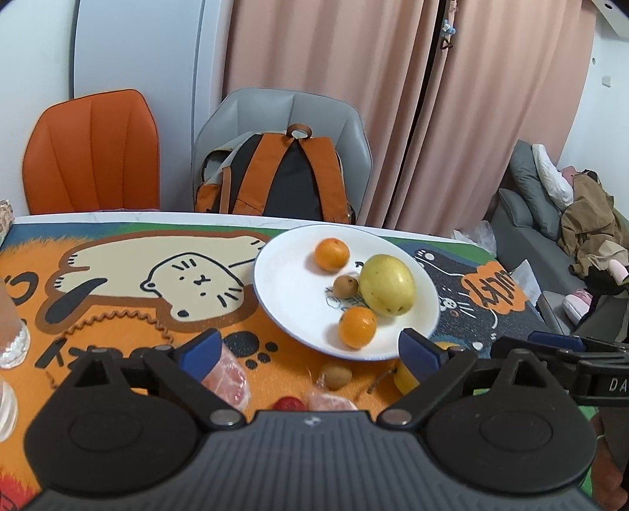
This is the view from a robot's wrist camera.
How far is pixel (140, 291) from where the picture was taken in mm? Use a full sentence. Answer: Relative to the camera, pixel (140, 291) sits at a depth of 297 millimeters.
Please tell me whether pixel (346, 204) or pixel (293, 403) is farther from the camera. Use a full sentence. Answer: Measured from the camera, the farther of pixel (346, 204) and pixel (293, 403) is pixel (346, 204).
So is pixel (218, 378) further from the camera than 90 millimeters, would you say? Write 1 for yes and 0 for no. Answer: 1
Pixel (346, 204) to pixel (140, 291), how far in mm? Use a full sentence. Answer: Going straight from pixel (346, 204) to pixel (140, 291) covers 527 millimeters.
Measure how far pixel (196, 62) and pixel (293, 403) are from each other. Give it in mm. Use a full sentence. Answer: As the crow flies, pixel (196, 62) to pixel (293, 403) is 989 millimeters.
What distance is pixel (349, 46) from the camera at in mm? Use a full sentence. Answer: Pixel (349, 46) sits 1121 millimeters from the camera.
